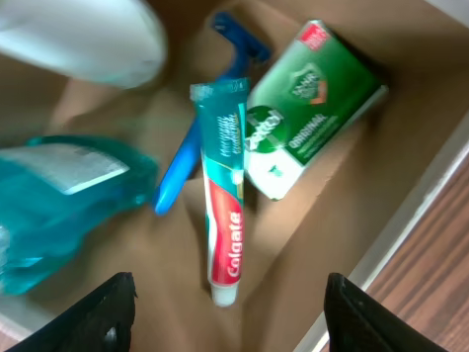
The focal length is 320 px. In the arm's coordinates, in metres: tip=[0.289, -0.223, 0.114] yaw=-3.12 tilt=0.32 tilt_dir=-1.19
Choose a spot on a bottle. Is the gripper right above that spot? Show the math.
Bottle: at (12, 203)
Spot straight below the gripper: (251, 198)
Offset right in the picture ≈ -0.066 m
Offset up in the picture ≈ 0.024 m
Picture right, in the arm's axes = (cos(yaw), sin(yaw)) = (cos(-3.12), sin(-3.12)) = (-1.000, -0.022)
Picture up, in the arm's axes = (-sin(yaw), cos(yaw)) = (0.022, -1.000)
Move = offset right · picture right + offset up · picture up = -0.066 · (-1.000, -0.022) + 0.024 · (0.022, -1.000) = (0.067, -0.023) m
Target = tip + move = (0.289, -0.223) + (0.067, -0.023) = (0.356, -0.246) m
Length of the move = √(0.067² + (-0.023)²) = 0.071 m
Lined up (within 0.02 m)? 0.071 ≥ 0.02, so no
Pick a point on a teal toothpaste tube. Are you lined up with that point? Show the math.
Teal toothpaste tube: at (218, 98)
Spot straight below the gripper: (251, 198)
Offset right in the picture ≈ -0.013 m
Offset up in the picture ≈ 0.060 m
Picture right, in the arm's axes = (cos(yaw), sin(yaw)) = (cos(-3.12), sin(-3.12)) = (-1.000, -0.022)
Picture up, in the arm's axes = (-sin(yaw), cos(yaw)) = (0.022, -1.000)
Move = offset right · picture right + offset up · picture up = -0.013 · (-1.000, -0.022) + 0.060 · (0.022, -1.000) = (0.014, -0.060) m
Target = tip + move = (0.289, -0.223) + (0.014, -0.060) = (0.303, -0.283) m
Length of the move = √(0.014² + (-0.060)²) = 0.062 m
Lined up (within 0.02 m)? 0.062 ≥ 0.02, so no
